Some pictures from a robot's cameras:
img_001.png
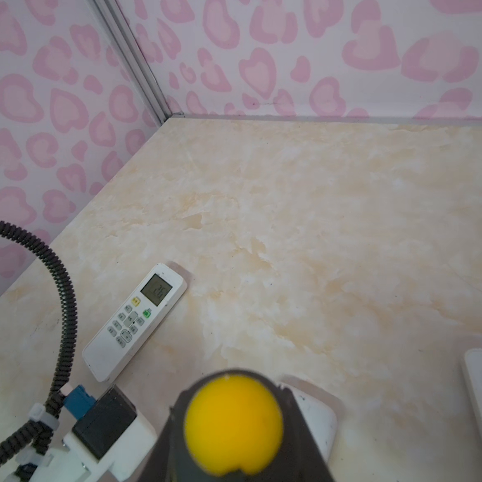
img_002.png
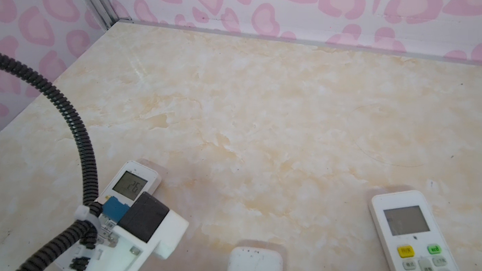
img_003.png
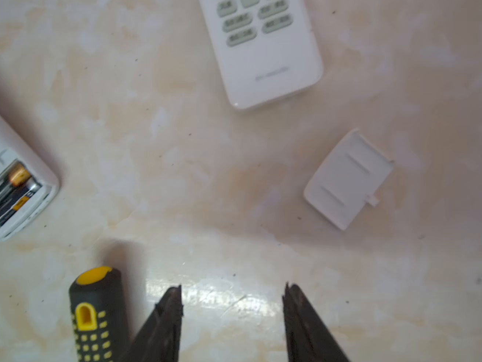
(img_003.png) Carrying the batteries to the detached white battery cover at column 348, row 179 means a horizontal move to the right in the frame.
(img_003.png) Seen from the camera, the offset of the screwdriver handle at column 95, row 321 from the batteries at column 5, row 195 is 6.3 cm right, 6.4 cm down and 1.4 cm back.
